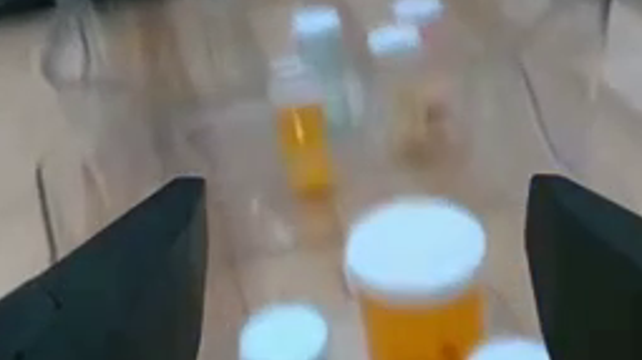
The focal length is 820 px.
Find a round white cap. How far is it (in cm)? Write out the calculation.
Position in the image: (285, 331)
Opposite edges: (240, 347), (326, 347)
Apparent size = 326 - 240 = 86 px
Physical size ≈ 2.6 cm
Distance = focal length · physical size / apparent size = 820 · 2.6 / 86 = 24.8 cm
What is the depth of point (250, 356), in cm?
24.7
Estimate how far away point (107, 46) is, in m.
0.611
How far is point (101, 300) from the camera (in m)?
0.071
